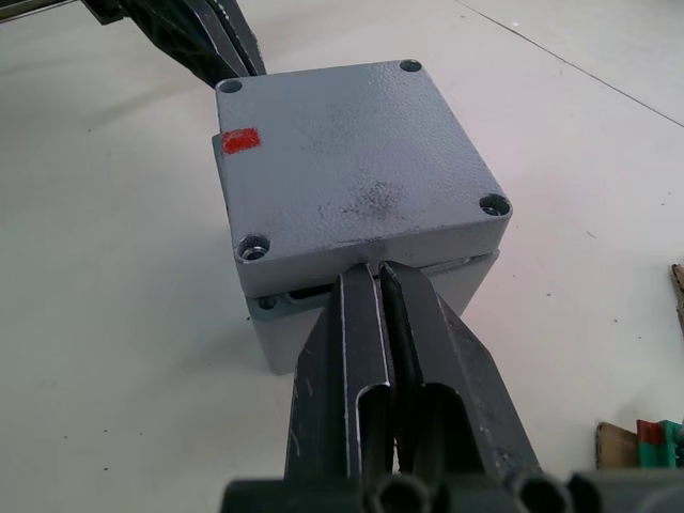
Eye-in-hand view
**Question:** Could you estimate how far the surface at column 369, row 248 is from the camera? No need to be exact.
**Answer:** Roughly 10 cm.

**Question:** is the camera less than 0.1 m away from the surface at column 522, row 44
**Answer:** No.

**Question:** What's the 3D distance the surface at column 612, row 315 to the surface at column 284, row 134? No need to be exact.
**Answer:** Roughly 13 cm.

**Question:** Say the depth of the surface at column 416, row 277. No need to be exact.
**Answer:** It's 9 cm away.

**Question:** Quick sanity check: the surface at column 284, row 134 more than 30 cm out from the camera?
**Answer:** No.

